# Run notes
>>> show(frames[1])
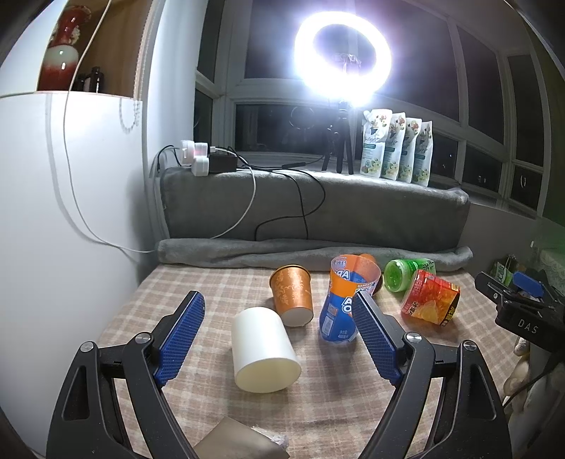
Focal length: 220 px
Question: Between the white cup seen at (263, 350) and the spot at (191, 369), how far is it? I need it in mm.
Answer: 120 mm.

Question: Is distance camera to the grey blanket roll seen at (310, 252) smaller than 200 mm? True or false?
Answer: False.

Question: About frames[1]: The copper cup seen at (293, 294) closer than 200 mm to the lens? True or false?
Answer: False.

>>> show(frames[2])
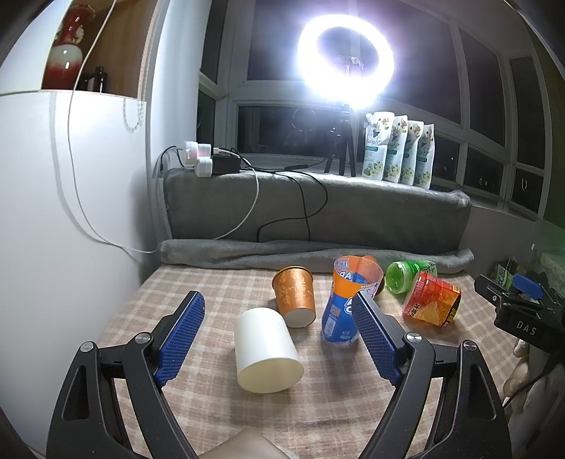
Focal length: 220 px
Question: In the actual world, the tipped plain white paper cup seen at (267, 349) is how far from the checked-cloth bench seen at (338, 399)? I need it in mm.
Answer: 118 mm.

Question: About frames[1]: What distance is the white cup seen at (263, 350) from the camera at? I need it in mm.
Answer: 200 mm.

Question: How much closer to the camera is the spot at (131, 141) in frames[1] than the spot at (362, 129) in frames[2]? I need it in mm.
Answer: 686 mm.

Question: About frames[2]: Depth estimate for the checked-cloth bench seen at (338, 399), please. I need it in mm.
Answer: 202 mm.

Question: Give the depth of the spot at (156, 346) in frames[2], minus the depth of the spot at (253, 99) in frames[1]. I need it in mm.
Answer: -952 mm.

